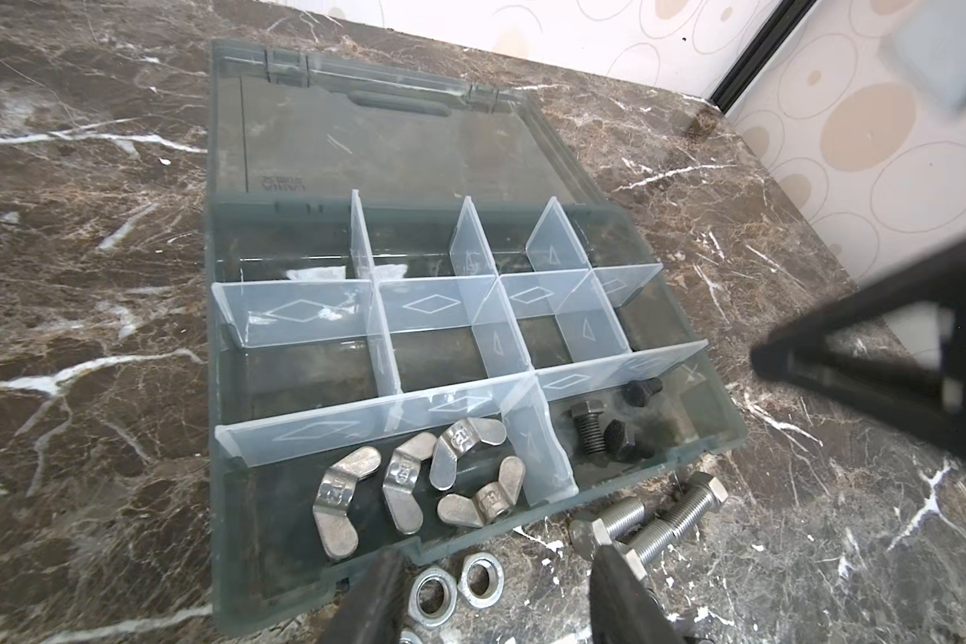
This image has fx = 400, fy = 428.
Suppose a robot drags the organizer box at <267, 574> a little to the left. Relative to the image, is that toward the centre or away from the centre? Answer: Away from the centre.
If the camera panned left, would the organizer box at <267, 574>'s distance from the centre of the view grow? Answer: No.
